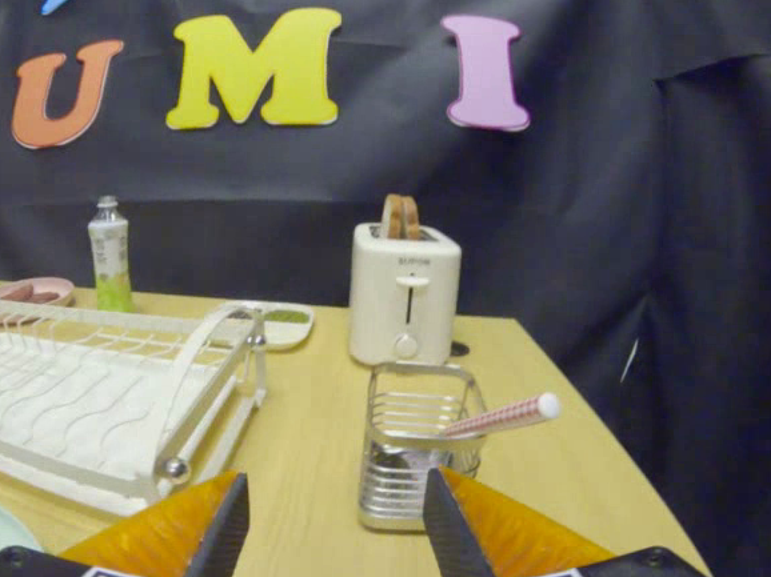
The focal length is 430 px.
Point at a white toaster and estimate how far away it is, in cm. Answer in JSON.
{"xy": [406, 269], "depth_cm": 46.1}
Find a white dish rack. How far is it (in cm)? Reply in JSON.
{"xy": [74, 396], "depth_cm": 36.1}
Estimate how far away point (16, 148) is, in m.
0.72
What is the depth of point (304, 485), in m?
0.29
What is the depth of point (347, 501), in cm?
27.9
